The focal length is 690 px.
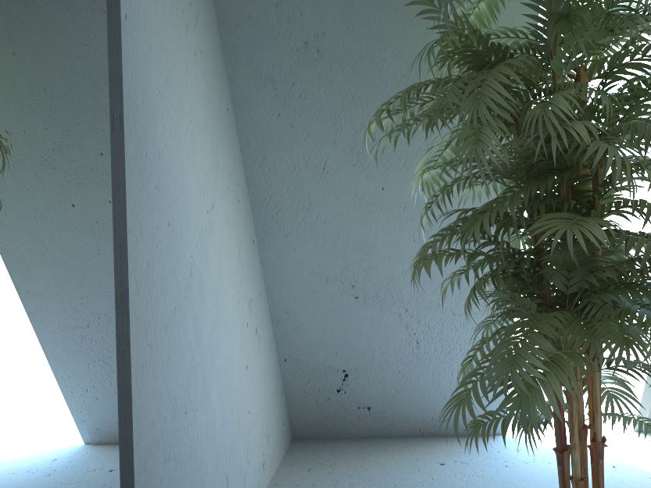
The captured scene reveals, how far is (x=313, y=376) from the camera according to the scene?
11.3ft

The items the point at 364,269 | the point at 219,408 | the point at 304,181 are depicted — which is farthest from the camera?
the point at 364,269

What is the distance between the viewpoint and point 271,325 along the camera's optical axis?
3259mm

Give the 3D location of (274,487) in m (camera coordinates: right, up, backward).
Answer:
(-0.22, -1.04, -2.98)

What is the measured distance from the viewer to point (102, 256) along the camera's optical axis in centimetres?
145

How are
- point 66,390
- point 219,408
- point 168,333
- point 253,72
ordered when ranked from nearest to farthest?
point 66,390 → point 168,333 → point 219,408 → point 253,72

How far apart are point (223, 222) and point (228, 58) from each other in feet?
2.00

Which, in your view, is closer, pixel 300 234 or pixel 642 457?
pixel 300 234

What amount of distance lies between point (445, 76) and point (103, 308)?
120cm

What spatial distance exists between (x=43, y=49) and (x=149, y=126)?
49 centimetres

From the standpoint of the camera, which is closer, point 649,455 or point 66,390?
point 66,390

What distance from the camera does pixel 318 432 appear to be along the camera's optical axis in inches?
146

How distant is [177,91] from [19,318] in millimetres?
993

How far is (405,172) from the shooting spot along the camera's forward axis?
2.75m

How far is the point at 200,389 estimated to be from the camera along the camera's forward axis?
2.06 metres

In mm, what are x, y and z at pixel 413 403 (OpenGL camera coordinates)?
(450, -810, -3532)

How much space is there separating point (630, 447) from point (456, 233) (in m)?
2.11

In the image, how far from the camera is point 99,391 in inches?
55.4

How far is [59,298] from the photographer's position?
1256 millimetres

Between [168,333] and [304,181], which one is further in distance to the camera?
[304,181]

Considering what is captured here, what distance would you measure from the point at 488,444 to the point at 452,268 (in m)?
1.04

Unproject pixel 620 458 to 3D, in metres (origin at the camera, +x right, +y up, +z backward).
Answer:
(1.34, -0.98, -3.14)

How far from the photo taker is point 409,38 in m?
2.43
